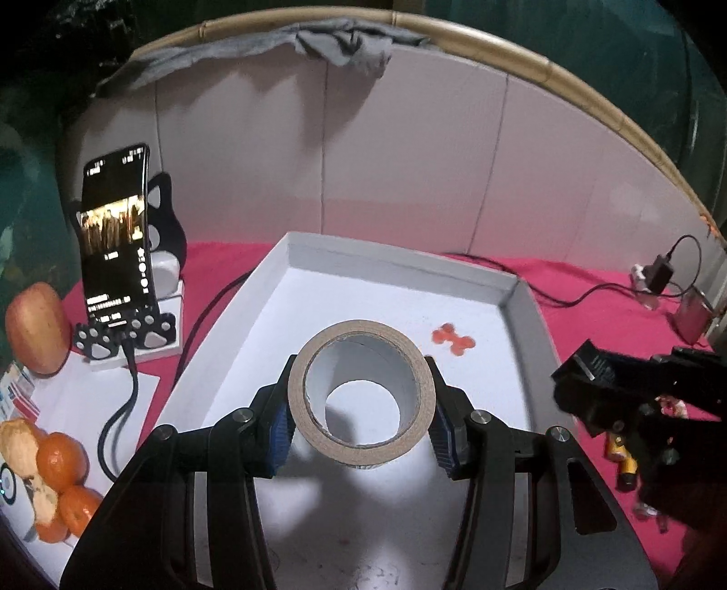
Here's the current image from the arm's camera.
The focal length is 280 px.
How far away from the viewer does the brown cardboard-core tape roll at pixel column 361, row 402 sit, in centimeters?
about 18.5 centimeters
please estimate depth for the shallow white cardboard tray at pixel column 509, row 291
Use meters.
about 0.268 meters
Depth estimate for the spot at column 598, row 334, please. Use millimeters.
about 256 millimeters
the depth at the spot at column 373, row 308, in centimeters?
about 25.8 centimeters
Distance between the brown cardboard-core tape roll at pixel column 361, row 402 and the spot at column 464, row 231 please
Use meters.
about 0.255 meters
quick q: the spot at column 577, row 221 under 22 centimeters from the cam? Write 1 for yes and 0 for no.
0
